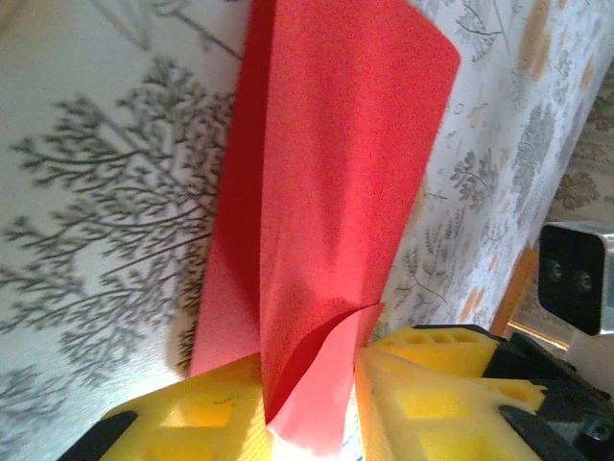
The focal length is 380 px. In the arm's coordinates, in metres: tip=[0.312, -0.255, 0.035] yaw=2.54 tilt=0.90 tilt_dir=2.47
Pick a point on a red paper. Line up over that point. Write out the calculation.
Red paper: at (342, 101)
Where the gripper would land: (273, 340)
Offset right in the image ≈ 0.030 m
Offset up in the image ≈ 0.058 m
Image right, in the arm's axes = (cos(yaw), sin(yaw)) = (cos(2.54), sin(2.54)) = (-0.824, 0.566)
Image up, in the arm's axes = (-sin(yaw), cos(yaw)) = (-0.566, -0.824)
Move = offset right × image right + offset up × image up = 0.030 × (-0.824, 0.566) + 0.058 × (-0.566, -0.824) = (-0.058, -0.031) m
Goal = tip + move = (0.312, -0.255) + (-0.058, -0.031) = (0.254, -0.286) m
Length of the move = √((-0.058)² + (-0.031)²) = 0.066 m
Lined up before moving (within 0.02 m)? 0.066 ≥ 0.02, so no
